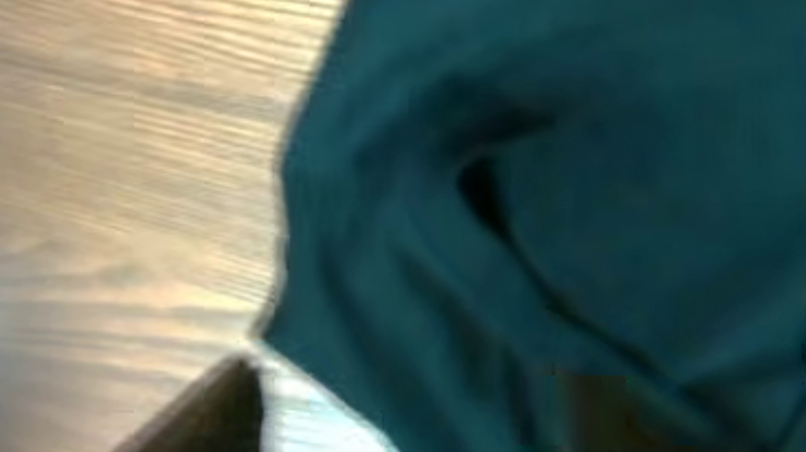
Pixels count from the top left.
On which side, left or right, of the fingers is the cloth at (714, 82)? right
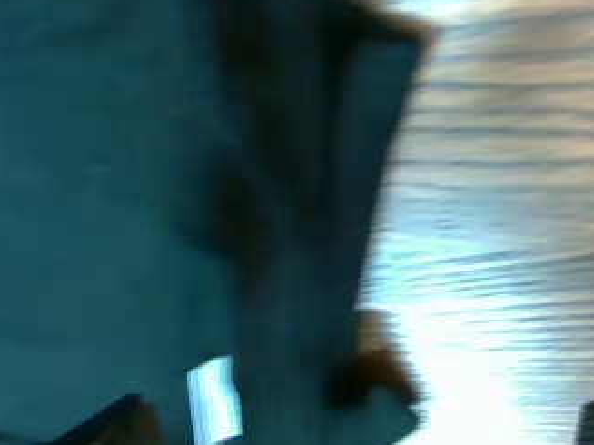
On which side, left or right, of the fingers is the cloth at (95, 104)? left
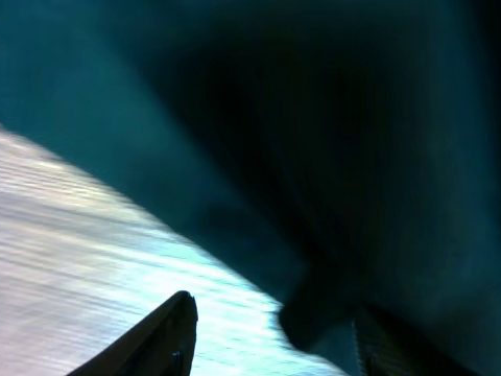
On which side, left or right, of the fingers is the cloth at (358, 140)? right
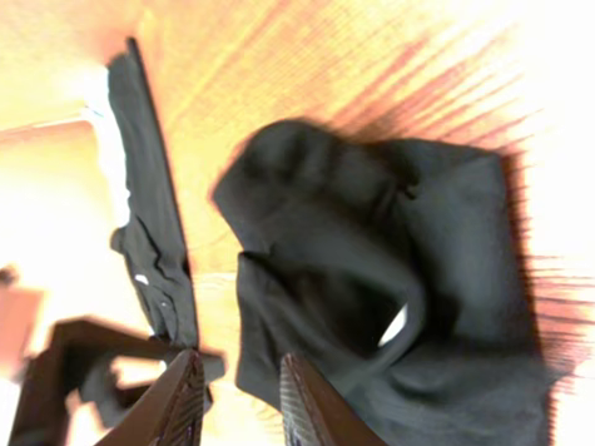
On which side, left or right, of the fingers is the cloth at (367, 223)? right
